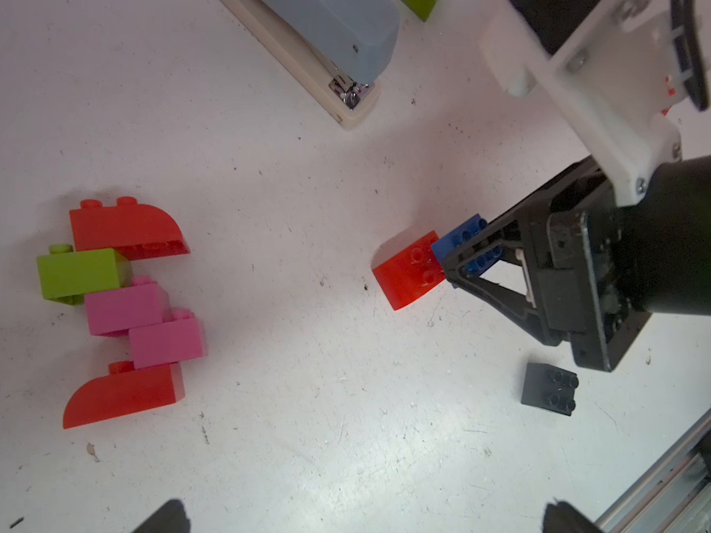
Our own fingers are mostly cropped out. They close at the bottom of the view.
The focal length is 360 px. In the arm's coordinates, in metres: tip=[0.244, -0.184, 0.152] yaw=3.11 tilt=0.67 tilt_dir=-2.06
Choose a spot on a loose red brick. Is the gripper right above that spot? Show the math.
Loose red brick: at (405, 273)
Going straight down, the gripper lands at: (288, 431)
Offset right in the picture ≈ 0.075 m
Offset up in the picture ≈ 0.095 m
Picture right, in the arm's axes = (cos(yaw), sin(yaw)) = (cos(3.11), sin(3.11)) = (-1.000, 0.032)
Picture up, in the arm's axes = (-sin(yaw), cos(yaw)) = (-0.032, -1.000)
Move = offset right × picture right + offset up × picture up = 0.075 × (-1.000, 0.032) + 0.095 × (-0.032, -1.000) = (-0.078, -0.093) m
New position = tip + move = (0.244, -0.184) + (-0.078, -0.093) = (0.166, -0.277) m
Length of the move = √((-0.078)² + (-0.093)²) = 0.121 m
Lined up (within 0.02 m)? 0.121 ≥ 0.02, so no
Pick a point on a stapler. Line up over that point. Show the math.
Stapler: at (334, 44)
Going straight down, the gripper lands at: (288, 431)
Offset right in the picture ≈ 0.016 m
Offset up in the picture ≈ 0.206 m
Picture right, in the arm's axes = (cos(yaw), sin(yaw)) = (cos(3.11), sin(3.11)) = (-1.000, 0.032)
Picture up, in the arm's axes = (-sin(yaw), cos(yaw)) = (-0.032, -1.000)
Move = offset right × picture right + offset up × picture up = 0.016 × (-1.000, 0.032) + 0.206 × (-0.032, -1.000) = (-0.023, -0.205) m
New position = tip + move = (0.244, -0.184) + (-0.023, -0.205) = (0.221, -0.389) m
Length of the move = √((-0.023)² + (-0.205)²) = 0.206 m
Lined up to begin with (within 0.02 m)? 0.206 ≥ 0.02, so no
